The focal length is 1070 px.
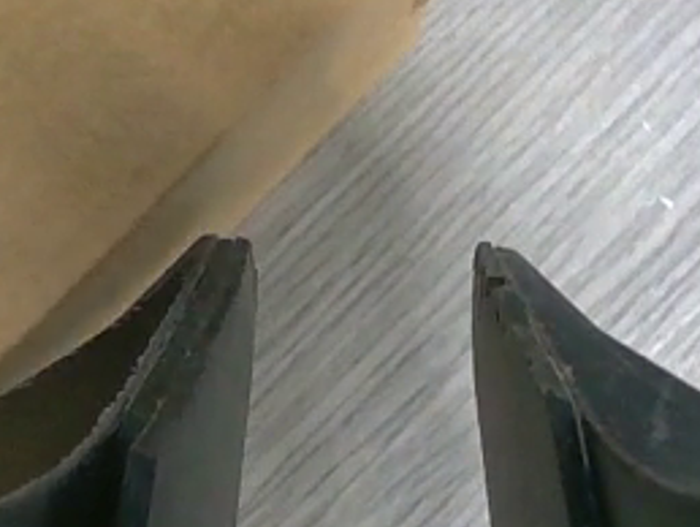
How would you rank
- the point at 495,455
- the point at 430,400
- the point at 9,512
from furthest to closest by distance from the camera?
1. the point at 430,400
2. the point at 495,455
3. the point at 9,512

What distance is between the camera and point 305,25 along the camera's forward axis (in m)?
0.113

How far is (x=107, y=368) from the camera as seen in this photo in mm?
101

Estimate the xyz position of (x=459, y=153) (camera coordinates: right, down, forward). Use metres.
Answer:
(0.021, -0.021, 0.201)

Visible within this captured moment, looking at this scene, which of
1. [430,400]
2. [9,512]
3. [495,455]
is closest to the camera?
[9,512]

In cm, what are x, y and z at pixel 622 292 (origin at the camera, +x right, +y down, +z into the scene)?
(5.2, 0.5, 20.2)

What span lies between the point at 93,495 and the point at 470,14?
0.493ft

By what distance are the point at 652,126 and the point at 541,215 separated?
2.8 cm

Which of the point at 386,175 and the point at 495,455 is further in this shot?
the point at 386,175

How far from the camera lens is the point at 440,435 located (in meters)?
0.201

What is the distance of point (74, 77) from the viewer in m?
0.113

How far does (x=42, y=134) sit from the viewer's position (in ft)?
0.372

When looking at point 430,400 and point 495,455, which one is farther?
point 430,400

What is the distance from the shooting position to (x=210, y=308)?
12.1 cm

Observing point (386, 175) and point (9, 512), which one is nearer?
point (9, 512)

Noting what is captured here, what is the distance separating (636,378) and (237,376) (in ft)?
0.184

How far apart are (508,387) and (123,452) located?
0.044 m

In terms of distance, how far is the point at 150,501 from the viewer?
0.084 meters

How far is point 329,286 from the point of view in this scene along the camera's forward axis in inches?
7.88

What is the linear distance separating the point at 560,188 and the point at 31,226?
115mm

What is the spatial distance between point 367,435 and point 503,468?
0.084m

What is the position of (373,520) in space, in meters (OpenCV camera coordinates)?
(0.004, 0.046, 0.200)

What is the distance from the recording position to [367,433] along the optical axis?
20.0cm
